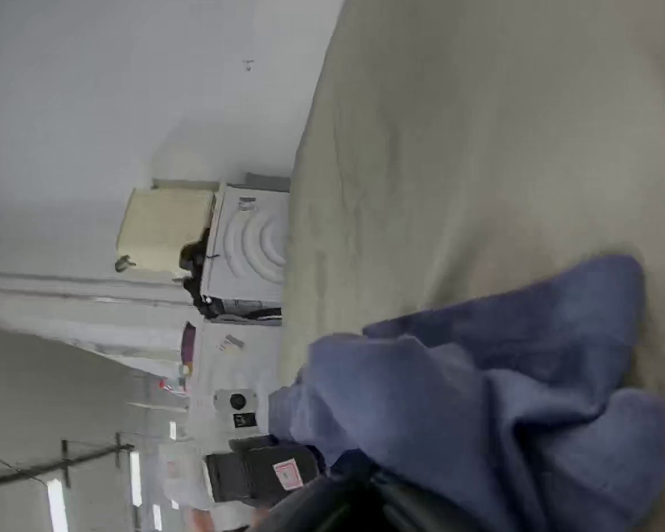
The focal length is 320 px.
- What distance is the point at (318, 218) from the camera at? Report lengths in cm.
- 54.6 centimeters.
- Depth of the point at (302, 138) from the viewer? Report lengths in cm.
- 128.0 centimeters.
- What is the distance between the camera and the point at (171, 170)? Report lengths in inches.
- 60.7 inches.
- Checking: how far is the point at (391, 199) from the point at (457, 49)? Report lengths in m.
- 0.110 meters.
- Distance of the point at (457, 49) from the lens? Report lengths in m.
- 0.144 meters.
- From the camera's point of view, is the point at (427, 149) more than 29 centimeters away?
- No.
